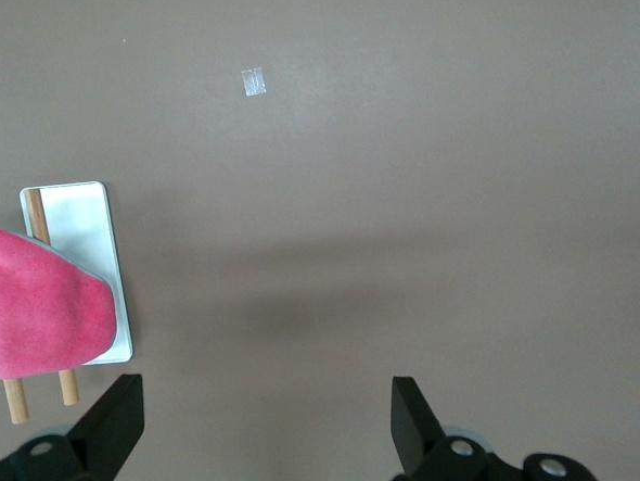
| the cloth at <37, 306> side-to-side offset | 0.251m to the left |
| the cloth at <37, 306> depth | 0.421m |
